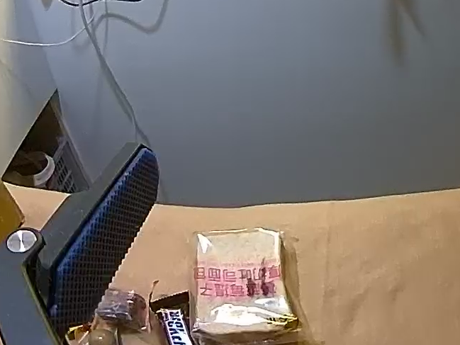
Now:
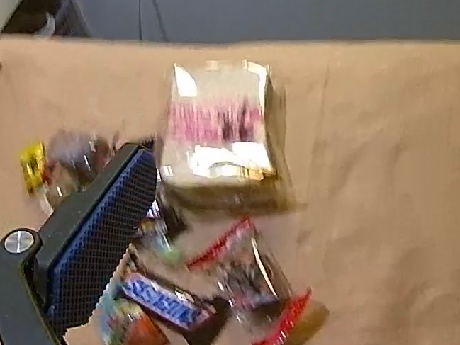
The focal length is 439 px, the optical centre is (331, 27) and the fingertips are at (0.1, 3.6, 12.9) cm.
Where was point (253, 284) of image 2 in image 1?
out of view
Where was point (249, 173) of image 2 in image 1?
[274, 321]
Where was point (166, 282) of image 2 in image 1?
out of view
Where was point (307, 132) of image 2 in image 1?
[318, 281]
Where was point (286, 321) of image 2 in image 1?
out of view
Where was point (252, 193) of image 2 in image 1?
[278, 337]
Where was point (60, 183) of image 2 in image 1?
[99, 331]
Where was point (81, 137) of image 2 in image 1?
[119, 293]
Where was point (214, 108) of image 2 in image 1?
[237, 268]
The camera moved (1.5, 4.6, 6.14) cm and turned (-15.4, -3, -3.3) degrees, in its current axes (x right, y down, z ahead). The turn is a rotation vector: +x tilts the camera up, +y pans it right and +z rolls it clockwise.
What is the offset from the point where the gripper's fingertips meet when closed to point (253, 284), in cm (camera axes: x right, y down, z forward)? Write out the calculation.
Same point in image 1: out of view, so can't triangulate
Depth ≈ 22.7 cm
Right of the camera ≈ -4.6 cm
Down from the camera ≈ 15.4 cm
Offset = (right, down, depth) − fingertips = (-4.6, 15.4, 22.7) − (0.1, 3.6, 12.9) = (-4.7, 11.8, 9.8) cm
Would the fingertips close on that exact spot? no
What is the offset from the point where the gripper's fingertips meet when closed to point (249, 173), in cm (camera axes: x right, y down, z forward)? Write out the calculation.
Same point in image 1: (274, 321)
Lens distortion: too large to triangulate
Depth ≈ 26.9 cm
Right of the camera ≈ -5.2 cm
Down from the camera ≈ 9.4 cm
Offset = (right, down, depth) − fingertips = (-5.2, 9.4, 26.9) − (0.1, 3.6, 12.9) = (-5.3, 5.8, 14.0) cm
Would the fingertips close on that exact spot? no
